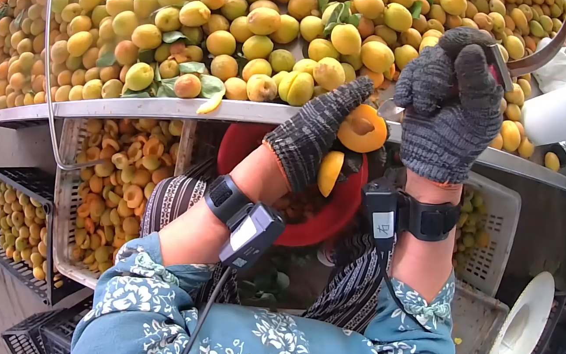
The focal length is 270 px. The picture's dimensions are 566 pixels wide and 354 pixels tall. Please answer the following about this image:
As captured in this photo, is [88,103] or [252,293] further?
[252,293]

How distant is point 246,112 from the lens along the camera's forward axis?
0.332m

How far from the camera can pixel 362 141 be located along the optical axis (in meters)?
0.262

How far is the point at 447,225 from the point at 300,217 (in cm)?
42.5

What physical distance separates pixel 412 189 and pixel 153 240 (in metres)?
0.268

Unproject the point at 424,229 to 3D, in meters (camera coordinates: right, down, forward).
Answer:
(0.132, 0.046, 0.221)

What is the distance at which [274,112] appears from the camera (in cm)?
33.4

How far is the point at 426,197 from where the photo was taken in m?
0.215

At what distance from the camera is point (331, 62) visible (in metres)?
0.310

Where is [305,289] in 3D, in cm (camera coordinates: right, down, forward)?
(7.7, 35.5, 80.4)

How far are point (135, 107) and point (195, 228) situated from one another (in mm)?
197

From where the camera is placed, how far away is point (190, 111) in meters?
0.325

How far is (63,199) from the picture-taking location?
51.5cm

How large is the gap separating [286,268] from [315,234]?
279 millimetres

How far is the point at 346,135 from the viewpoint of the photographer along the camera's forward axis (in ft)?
0.870

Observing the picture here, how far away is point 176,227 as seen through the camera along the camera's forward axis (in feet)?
0.879

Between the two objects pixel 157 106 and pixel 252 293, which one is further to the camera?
pixel 252 293

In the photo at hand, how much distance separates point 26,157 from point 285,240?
3.590 ft

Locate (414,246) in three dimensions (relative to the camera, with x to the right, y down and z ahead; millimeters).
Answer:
(132, 66, 237)

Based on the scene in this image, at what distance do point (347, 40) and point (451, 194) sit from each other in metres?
0.232
